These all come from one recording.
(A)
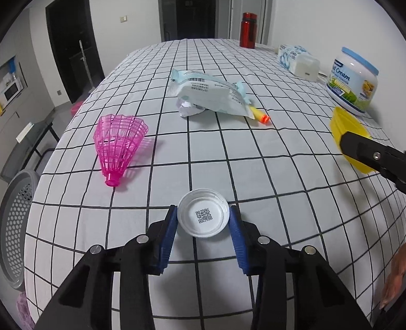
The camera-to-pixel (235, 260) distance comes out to 10.3 centimetres.
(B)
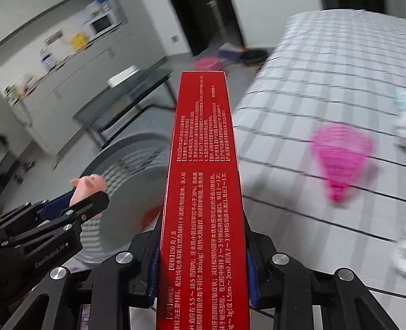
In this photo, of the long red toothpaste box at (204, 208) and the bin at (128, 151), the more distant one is the bin.
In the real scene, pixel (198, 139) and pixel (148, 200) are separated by 42.7 centimetres, point to point.
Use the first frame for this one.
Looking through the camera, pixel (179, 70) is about 33.1 centimetres away.
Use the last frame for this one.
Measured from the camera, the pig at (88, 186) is 18.7 centimetres away.
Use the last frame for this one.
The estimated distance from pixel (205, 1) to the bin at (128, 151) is 309.0 centimetres.
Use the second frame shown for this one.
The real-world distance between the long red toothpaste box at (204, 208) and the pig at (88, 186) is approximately 14.0 centimetres.
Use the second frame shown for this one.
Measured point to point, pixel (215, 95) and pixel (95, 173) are 37.3 centimetres apart.
